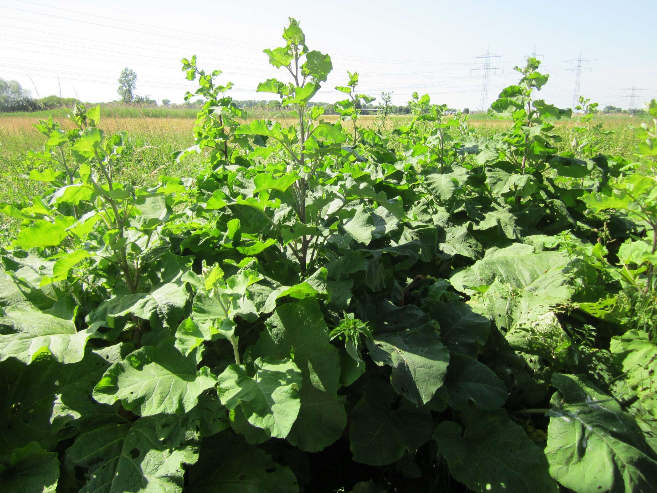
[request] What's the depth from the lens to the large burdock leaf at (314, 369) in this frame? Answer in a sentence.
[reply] Judging by eye, the large burdock leaf at (314, 369) is 1127 mm from the camera.
